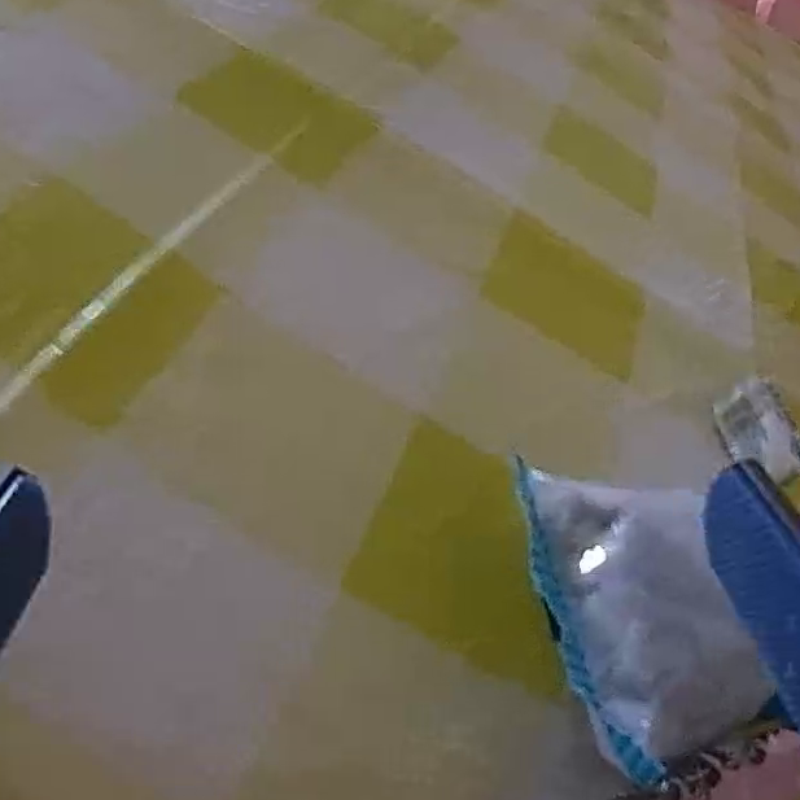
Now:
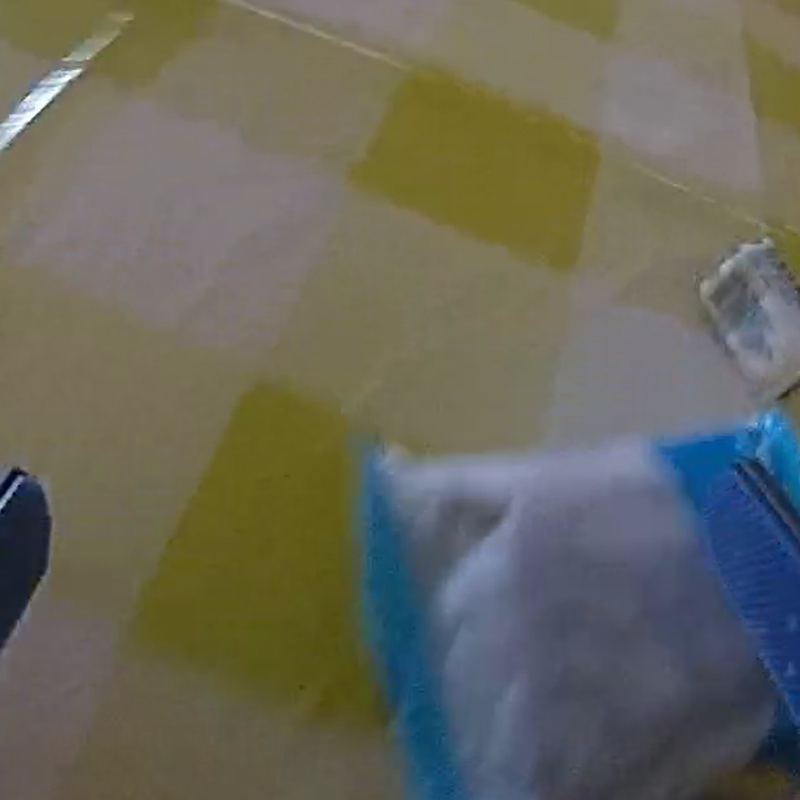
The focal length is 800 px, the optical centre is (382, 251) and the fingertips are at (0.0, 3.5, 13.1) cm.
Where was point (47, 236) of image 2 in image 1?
[263, 284]
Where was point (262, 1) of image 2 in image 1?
[403, 136]
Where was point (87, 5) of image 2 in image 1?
[268, 105]
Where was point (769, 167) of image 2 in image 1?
[759, 335]
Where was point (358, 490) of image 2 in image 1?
[517, 490]
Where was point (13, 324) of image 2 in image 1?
[244, 345]
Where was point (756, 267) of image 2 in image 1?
[759, 395]
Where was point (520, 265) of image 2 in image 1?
[595, 373]
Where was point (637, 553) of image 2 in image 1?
[696, 557]
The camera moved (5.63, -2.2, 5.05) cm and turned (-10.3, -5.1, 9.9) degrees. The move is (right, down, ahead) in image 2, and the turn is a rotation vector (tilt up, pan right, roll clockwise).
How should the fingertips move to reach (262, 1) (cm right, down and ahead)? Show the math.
In image 1: (403, 136)
Lens distortion: small
With the camera's turn undone = (403, 136) rotated by (10.3, 5.1, -9.9) degrees = (443, -25)
Shift in x = 443 - 262 = 181 px
Pixels from centre = 443 - 382 = 61 px
Depth = (focal length × move right - pixels from centre × move ahead) / shift = (800 × 5.63 - 61 × 5.05) / 181 = (4504 - 308.05) / 181 = 4195.95 / 181 = 23.2 cm
Right of the camera ≈ -3.6 cm
Down from the camera ≈ -7.5 cm
Offset = (right, down, depth) - fingertips = (-3.6, -7.5, 23.2) - (0.0, 3.5, 13.1) = (-3.6, -11.0, 10.1) cm
Between the fingers? no
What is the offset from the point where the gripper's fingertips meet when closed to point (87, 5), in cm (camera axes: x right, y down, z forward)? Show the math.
In image 1: (268, 105)
Lens distortion: too large to triangulate
Depth by eye ≈ 20.6 cm
Right of the camera ≈ -8.3 cm
Down from the camera ≈ -6.9 cm
Offset = (right, down, depth) - fingertips = (-8.3, -6.9, 20.6) - (0.0, 3.5, 13.1) = (-8.3, -10.4, 7.5) cm
Between the fingers? no
